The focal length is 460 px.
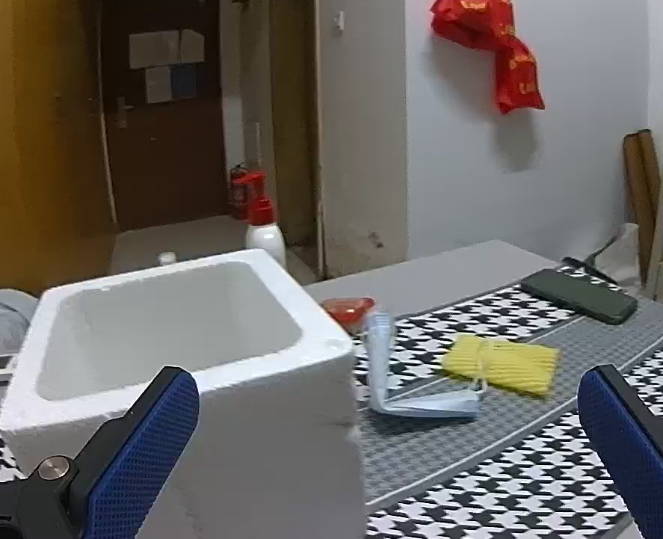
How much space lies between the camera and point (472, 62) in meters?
1.489

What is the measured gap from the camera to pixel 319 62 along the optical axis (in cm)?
206.0

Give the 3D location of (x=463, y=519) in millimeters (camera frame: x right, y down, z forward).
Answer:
(87, 179, 282)

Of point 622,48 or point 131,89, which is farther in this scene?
point 131,89

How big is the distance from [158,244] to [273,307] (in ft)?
10.946

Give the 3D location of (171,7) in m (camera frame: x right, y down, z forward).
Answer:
(-1.399, -2.119, 3.220)

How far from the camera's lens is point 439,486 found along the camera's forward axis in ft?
1.040

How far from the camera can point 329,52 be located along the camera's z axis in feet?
6.379

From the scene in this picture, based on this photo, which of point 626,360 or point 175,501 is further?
point 626,360

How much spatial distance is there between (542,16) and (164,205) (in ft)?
10.658

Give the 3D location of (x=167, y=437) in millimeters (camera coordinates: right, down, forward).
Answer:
(-38, 39, 96)

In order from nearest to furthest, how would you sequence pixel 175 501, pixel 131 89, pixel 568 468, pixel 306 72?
pixel 175 501
pixel 568 468
pixel 306 72
pixel 131 89

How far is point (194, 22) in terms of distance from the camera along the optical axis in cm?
334.0

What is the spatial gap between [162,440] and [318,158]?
2.276 metres

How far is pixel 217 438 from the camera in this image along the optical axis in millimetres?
199

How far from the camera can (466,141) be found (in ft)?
5.216

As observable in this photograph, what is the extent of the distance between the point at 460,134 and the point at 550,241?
2.453ft

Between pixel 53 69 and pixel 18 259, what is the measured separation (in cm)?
90.3

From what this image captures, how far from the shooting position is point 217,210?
3.974 meters

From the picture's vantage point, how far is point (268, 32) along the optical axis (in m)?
2.704

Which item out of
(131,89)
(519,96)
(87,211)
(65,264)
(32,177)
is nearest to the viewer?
(32,177)

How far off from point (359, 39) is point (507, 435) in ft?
5.525
